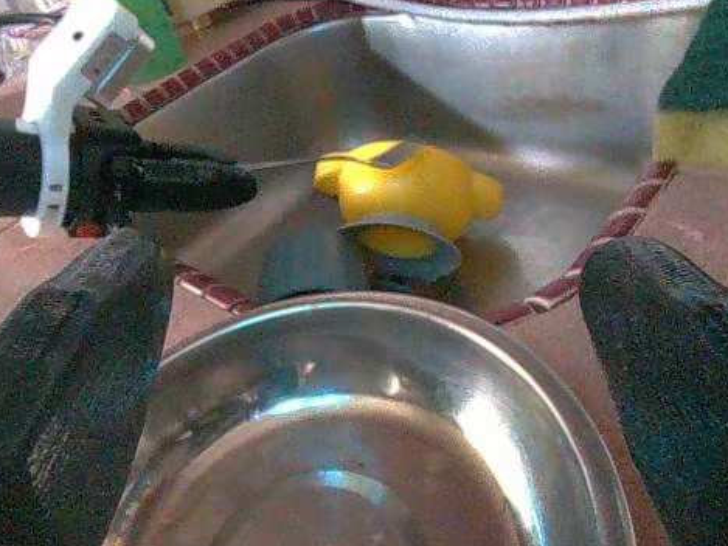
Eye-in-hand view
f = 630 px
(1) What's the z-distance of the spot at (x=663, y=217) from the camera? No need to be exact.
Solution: Depth: 22 centimeters.
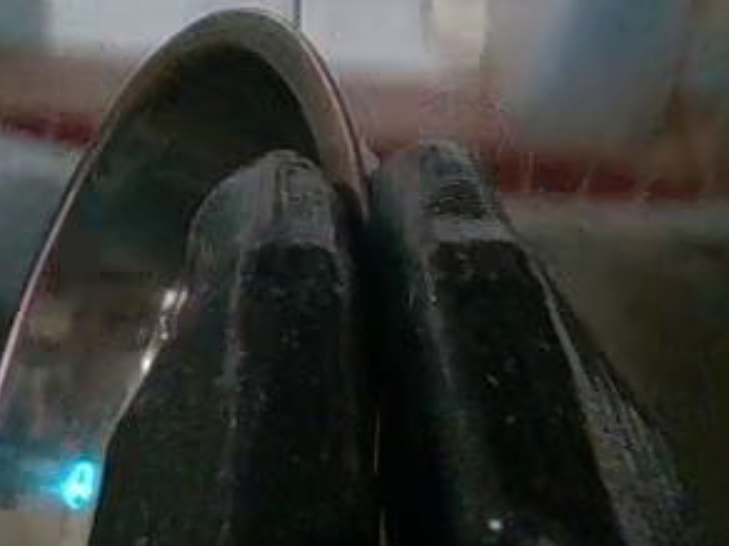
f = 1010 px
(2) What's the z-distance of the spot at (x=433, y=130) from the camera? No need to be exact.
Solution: Depth: 37 centimeters.
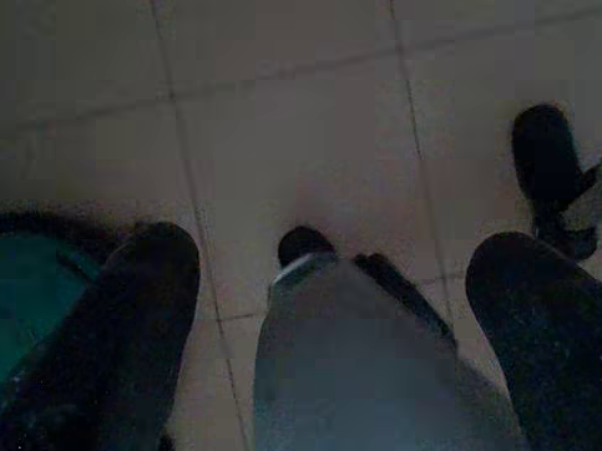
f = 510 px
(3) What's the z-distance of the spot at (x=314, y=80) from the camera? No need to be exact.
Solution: Depth: 61 centimeters.
